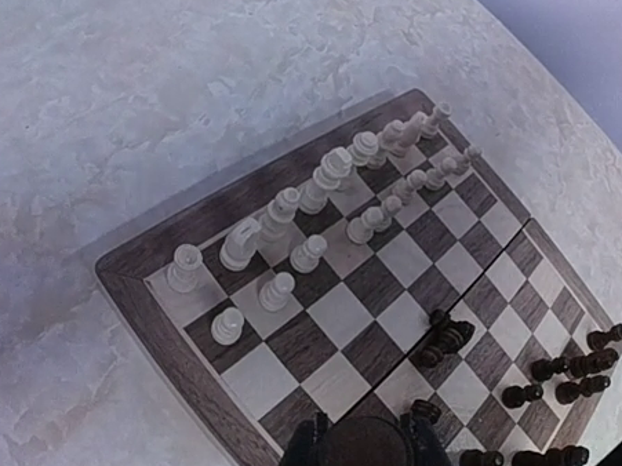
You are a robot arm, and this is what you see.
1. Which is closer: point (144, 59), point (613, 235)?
Point (144, 59), by the look of it.
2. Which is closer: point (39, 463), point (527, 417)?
Point (39, 463), by the look of it.
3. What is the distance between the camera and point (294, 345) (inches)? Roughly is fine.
The camera is 10 in from point (294, 345).
